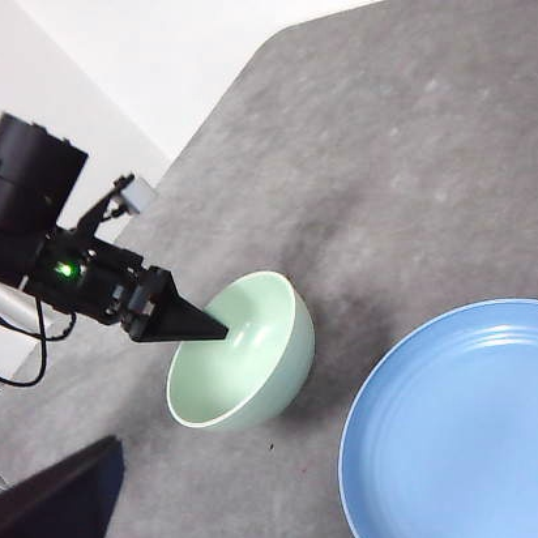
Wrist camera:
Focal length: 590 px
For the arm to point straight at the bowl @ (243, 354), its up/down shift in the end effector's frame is 15.0 centimeters down.
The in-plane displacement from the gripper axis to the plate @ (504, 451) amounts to 10.3 centimeters right and 14.2 centimeters down.
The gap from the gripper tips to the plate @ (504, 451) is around 27.1 centimeters.
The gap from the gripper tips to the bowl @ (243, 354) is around 40.1 centimeters.
